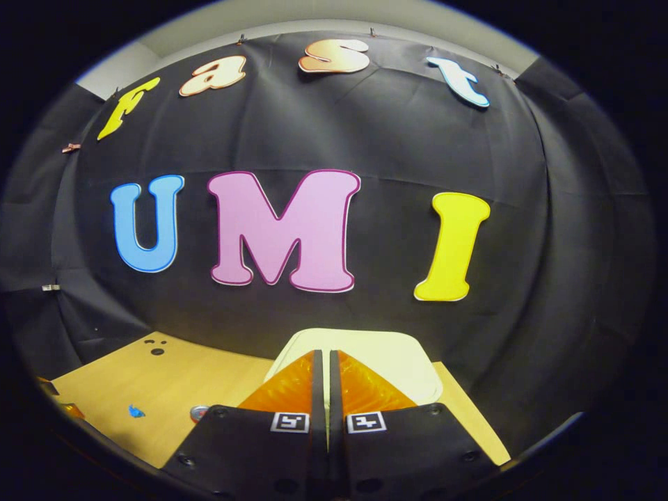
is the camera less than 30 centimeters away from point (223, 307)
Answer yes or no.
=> No.
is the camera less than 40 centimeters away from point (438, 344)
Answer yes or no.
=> No.
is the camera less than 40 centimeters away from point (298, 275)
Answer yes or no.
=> No.
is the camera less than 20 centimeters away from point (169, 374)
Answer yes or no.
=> No.
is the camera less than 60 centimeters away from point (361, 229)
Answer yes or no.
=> Yes.
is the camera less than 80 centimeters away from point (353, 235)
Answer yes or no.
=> Yes.
